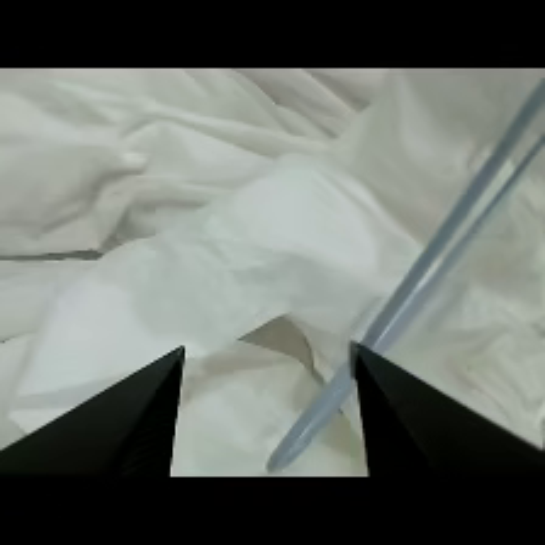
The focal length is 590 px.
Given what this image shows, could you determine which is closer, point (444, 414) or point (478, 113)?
point (444, 414)

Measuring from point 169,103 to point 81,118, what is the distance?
2.30 inches

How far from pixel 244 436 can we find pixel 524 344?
0.218 metres

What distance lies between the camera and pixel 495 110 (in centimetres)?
43.6

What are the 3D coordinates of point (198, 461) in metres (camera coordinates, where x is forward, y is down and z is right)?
(0.283, 0.087, -0.027)

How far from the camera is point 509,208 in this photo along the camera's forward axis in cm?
41.2

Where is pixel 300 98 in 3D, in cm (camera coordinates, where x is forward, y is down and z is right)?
(43.3, -13.6, 3.4)

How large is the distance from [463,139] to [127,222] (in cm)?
24.7

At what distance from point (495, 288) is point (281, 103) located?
199 mm

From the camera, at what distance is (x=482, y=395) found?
0.372 meters

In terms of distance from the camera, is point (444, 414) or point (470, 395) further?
point (470, 395)

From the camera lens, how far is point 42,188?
35.9 cm

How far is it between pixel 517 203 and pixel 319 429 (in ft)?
0.729

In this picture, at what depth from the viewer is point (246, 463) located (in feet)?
0.958

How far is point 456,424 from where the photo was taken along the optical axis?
84mm

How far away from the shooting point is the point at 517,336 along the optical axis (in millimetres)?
397

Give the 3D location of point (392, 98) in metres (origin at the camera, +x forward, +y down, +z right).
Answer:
(0.422, -0.133, 0.100)

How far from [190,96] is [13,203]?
0.135m

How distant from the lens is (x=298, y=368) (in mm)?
339

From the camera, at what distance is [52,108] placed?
349 mm

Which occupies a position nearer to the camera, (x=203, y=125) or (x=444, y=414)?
(x=444, y=414)
